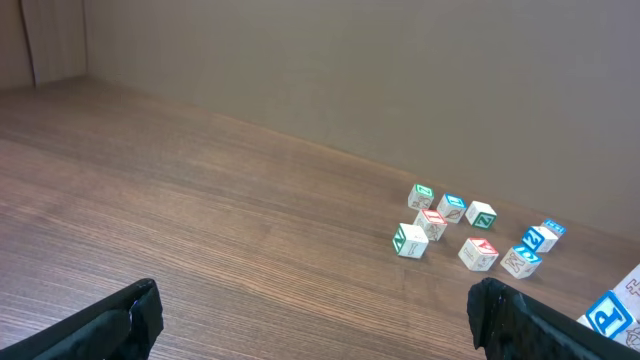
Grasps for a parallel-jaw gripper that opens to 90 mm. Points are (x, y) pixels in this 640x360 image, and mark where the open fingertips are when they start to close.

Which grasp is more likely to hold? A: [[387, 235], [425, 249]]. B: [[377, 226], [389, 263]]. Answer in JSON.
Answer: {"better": "A", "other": "misses"}

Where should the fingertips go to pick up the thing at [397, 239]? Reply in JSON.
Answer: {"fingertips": [[386, 225], [430, 270]]}

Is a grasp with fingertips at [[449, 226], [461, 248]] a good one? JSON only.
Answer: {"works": false, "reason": "finger_hits_object"}

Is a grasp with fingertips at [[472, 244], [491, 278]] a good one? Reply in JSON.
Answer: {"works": true}

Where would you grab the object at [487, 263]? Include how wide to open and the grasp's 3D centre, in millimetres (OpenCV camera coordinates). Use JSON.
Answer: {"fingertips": [[454, 245], [497, 272]], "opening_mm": 61, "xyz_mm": [202, 102, 424]}

